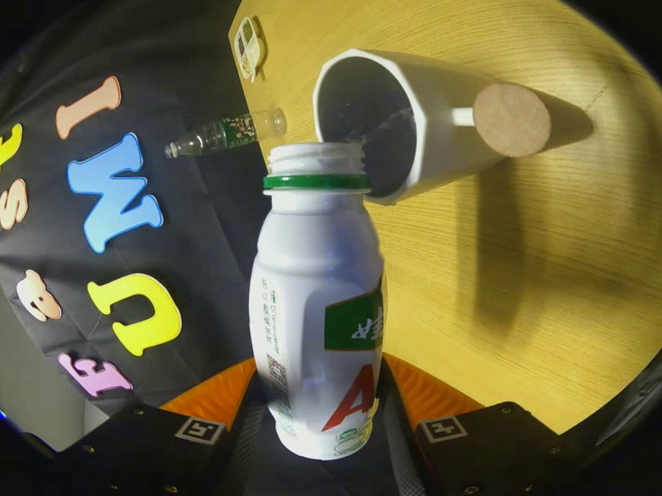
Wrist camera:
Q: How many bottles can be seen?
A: Two bottles
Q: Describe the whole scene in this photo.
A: A gripper with orange fingers holds a white bottle with a green ring at its neck above a wood-grain table. A white cup with a round wooden piece on its handle and a clear bottle are nearby. Colorful letter shapes lie on a black surface to the left.
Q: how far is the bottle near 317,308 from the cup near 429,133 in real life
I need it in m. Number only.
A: 0.078
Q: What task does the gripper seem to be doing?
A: Picking up or moving a bottle
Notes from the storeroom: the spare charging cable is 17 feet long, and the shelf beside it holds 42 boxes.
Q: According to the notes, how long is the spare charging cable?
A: 17 feet
